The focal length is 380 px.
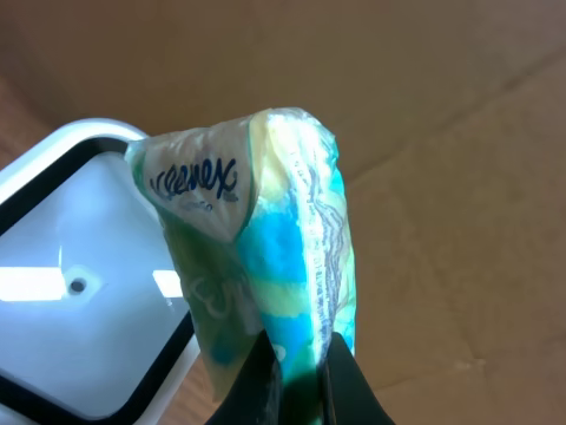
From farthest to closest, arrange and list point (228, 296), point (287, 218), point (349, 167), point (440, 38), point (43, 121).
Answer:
point (43, 121) → point (349, 167) → point (440, 38) → point (228, 296) → point (287, 218)

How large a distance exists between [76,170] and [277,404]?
102mm

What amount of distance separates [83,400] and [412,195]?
0.513 ft

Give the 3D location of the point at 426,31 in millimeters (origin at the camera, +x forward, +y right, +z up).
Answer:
(152, 59, 74)

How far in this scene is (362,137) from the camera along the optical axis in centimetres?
18.3

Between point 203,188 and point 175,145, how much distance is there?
1.3cm

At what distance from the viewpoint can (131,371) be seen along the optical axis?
0.124m

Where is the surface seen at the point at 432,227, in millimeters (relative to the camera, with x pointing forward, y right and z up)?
(193, 78, -8)

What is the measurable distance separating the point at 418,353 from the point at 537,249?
0.102 m

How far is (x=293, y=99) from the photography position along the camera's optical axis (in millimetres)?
187

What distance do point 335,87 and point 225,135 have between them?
118mm

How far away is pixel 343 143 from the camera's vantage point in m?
0.188

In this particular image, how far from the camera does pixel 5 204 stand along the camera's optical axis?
0.115 metres

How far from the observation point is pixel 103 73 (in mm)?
217

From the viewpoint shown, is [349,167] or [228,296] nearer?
[228,296]

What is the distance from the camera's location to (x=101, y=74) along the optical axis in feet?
0.715

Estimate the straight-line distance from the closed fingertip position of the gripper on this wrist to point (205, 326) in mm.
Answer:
28

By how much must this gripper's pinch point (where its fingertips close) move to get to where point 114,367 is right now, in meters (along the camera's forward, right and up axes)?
(0.027, -0.059, -0.013)

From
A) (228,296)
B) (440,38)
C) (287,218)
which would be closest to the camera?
(287,218)

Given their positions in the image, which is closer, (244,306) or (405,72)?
(244,306)

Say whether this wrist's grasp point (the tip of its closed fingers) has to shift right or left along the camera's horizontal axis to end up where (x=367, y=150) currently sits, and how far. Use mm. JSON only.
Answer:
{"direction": "right", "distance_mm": 34}

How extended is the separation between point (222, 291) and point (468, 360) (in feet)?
0.661

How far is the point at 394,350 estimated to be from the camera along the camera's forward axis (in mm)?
244

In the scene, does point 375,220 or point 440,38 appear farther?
point 375,220

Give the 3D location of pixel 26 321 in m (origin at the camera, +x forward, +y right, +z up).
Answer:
(0.111, -0.071, -0.030)

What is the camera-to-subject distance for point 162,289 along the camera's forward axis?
0.137 m

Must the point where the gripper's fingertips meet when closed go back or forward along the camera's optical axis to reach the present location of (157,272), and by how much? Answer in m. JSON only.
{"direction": "forward", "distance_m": 0.042}
